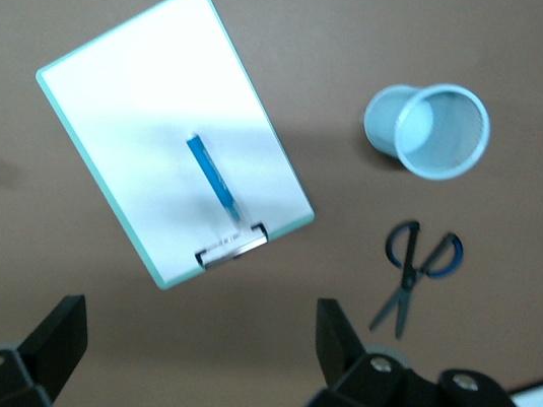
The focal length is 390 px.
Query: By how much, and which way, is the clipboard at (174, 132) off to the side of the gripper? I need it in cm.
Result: 5.4 left
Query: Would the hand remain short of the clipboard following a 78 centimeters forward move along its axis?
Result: No.
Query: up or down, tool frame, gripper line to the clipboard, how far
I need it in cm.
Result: 6.3 up
